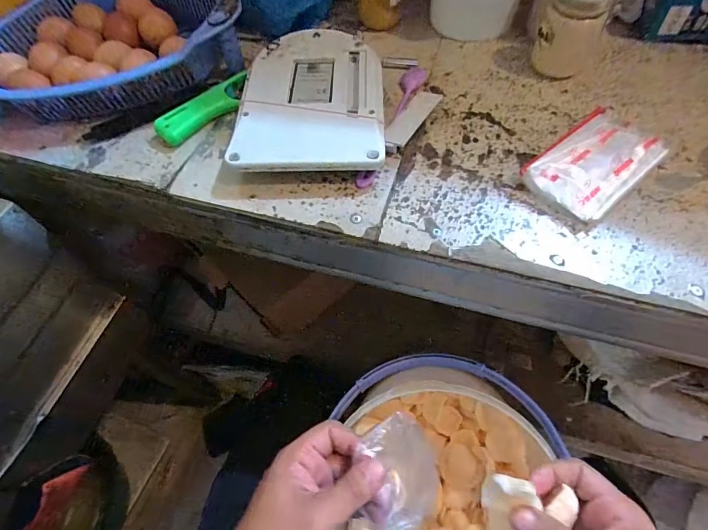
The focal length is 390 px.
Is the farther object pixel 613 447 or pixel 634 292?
pixel 613 447

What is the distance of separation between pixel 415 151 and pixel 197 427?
94.5 cm

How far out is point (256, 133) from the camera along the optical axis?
1.232ft

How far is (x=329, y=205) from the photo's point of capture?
14.40 inches

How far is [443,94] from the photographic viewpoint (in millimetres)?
438

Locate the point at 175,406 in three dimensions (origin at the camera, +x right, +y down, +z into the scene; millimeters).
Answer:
(-452, 358, 985)

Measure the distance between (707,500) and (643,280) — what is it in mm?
650

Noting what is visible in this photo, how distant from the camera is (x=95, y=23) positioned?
0.469m

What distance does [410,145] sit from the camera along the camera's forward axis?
0.399m

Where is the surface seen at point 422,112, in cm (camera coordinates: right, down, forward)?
(7.3, -16.3, 41.8)

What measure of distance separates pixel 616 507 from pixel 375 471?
0.536 feet

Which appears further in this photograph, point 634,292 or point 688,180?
point 688,180

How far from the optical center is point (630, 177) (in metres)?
0.347

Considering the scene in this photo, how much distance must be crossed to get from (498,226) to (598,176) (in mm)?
97

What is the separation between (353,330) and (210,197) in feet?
1.456

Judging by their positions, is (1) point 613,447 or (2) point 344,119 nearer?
(2) point 344,119

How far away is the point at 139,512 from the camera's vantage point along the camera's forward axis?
93.1 cm

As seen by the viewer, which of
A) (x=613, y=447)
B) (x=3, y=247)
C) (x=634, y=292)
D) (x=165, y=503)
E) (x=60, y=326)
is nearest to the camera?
(x=634, y=292)

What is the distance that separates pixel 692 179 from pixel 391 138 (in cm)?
28.3

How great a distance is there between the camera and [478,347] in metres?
0.706

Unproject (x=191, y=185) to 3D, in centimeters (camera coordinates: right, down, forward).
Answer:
(-16.0, -7.9, 38.5)

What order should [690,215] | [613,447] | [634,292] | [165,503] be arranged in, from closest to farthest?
[634,292]
[690,215]
[613,447]
[165,503]

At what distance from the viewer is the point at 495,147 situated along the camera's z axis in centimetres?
39.6
